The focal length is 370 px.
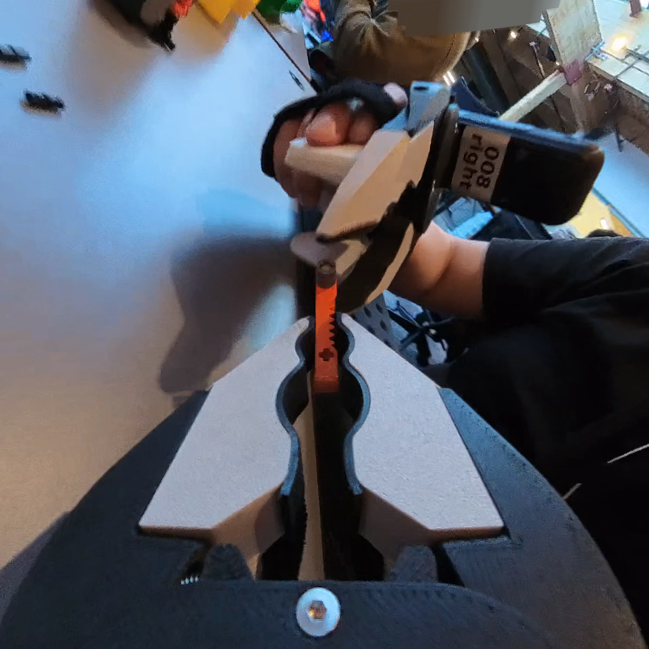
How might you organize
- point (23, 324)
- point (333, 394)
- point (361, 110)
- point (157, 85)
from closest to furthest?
point (23, 324), point (361, 110), point (333, 394), point (157, 85)

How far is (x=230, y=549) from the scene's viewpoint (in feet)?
0.189

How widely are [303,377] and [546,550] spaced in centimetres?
6.7

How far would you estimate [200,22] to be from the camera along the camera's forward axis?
1.416ft

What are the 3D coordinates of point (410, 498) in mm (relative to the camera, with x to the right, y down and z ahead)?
(16, 33, 66)

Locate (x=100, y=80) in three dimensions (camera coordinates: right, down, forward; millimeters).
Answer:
(-132, -142, 234)

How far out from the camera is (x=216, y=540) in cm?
6.1

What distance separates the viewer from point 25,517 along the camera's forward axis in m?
0.098

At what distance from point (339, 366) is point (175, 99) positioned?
27.4 centimetres

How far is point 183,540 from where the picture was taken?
0.061 metres

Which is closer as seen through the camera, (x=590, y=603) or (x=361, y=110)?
(x=590, y=603)

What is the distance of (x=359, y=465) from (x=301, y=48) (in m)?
1.058

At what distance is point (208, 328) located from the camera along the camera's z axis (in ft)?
0.627

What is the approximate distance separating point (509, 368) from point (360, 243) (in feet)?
0.785

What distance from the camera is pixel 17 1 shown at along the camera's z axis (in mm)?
216

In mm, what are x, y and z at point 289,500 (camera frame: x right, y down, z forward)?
(-7, 34, 69)

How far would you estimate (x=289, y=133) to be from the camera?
0.218m

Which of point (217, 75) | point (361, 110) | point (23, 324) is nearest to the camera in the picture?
point (23, 324)

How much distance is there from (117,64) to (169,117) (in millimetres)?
40

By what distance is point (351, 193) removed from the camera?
0.467 ft

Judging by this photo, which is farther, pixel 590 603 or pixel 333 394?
pixel 333 394

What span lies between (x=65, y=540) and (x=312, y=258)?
16.2cm

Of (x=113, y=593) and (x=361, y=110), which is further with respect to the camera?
(x=361, y=110)
